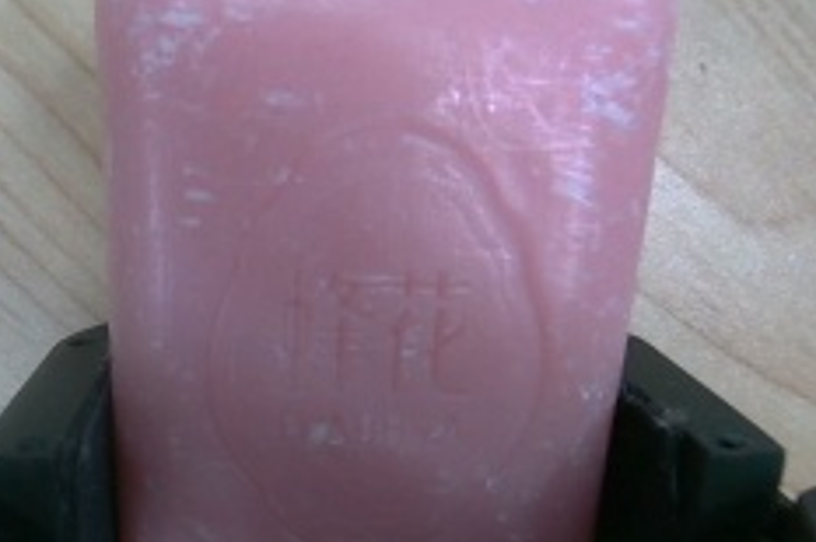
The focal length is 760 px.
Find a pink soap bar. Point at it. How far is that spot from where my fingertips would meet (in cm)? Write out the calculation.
Where the fingertips would meet: at (359, 411), depth: about 11.2 cm
Pink soap bar: at (386, 92), depth: about 6.3 cm
Forward = object depth - fingertip depth = 6.3 - 11.2 = -4.9 cm
Right of the fingertips: about -0.2 cm
Down from the fingertips: about -3.0 cm
Distance = sqrt(forward^2 + right^2 + down^2) = sqrt((-4.9)^2 + (-0.2)^2 + (-3.0)^2) = 5.7 cm
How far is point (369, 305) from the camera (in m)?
0.068
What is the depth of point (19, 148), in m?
0.093
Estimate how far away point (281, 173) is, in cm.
6.5
